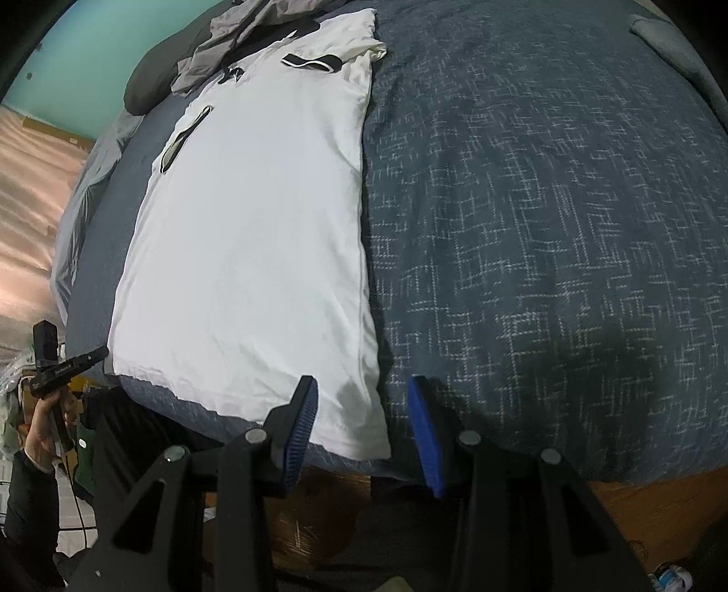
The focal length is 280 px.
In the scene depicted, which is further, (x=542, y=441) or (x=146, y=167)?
(x=146, y=167)

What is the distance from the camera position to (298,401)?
10.0 centimetres

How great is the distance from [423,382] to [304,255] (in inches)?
4.58

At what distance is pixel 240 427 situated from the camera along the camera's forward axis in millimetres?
181

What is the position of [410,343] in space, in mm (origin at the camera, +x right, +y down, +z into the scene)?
(24, 16, 143)

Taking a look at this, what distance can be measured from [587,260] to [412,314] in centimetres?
10.0

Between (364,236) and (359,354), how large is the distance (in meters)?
0.074

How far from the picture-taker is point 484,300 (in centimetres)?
12.9

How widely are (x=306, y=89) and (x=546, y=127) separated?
0.872 ft

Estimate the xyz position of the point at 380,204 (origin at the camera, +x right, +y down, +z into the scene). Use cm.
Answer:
(1.0, -7.1, 17.4)

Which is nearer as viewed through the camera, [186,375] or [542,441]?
[542,441]

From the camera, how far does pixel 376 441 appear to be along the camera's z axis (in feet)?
0.450

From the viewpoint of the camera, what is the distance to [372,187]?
0.181 metres

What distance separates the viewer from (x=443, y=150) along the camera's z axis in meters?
0.160

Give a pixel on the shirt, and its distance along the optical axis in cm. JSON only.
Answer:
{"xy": [245, 227], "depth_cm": 22.1}

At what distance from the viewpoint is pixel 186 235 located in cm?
27.0

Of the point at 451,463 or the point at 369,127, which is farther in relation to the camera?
the point at 369,127

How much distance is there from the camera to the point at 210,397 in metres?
0.196
